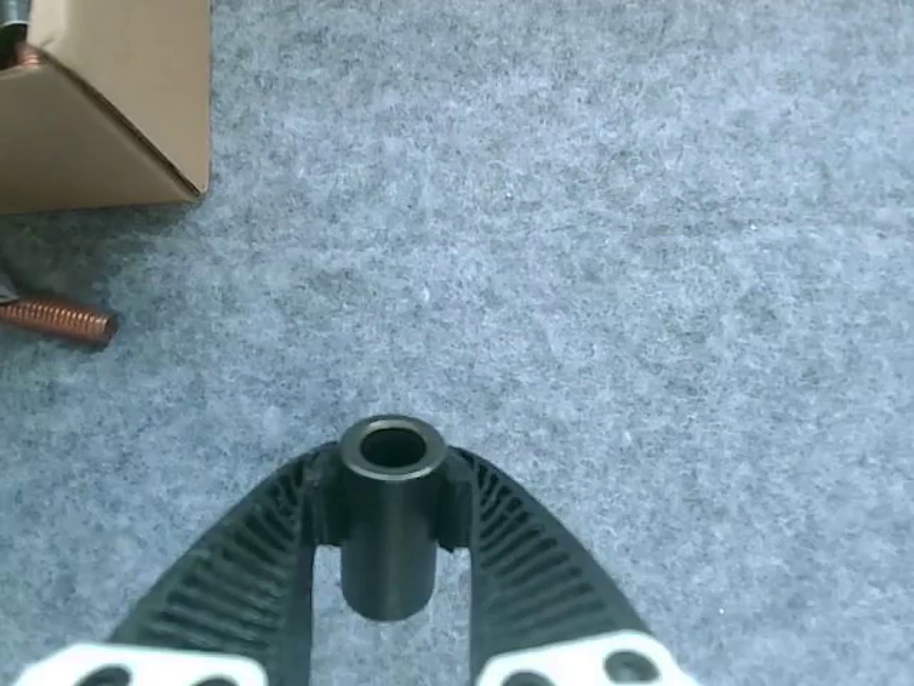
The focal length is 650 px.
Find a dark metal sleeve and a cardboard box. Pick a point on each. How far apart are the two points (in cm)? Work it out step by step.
Dark metal sleeve: pixel (392, 456), depth: about 12.0 cm
Cardboard box: pixel (103, 122), depth: about 13.2 cm
Gap across the image: about 8.8 cm
Depth gap = 13.2 - 12.0 = 1.2 cm
Distance = sqrt(gap across the image^2 + depth gap^2) = sqrt(8.8^2 + 1.2^2) = 8.9 cm
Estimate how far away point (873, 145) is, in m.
0.168
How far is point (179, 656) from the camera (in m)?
0.077
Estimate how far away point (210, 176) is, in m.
0.175
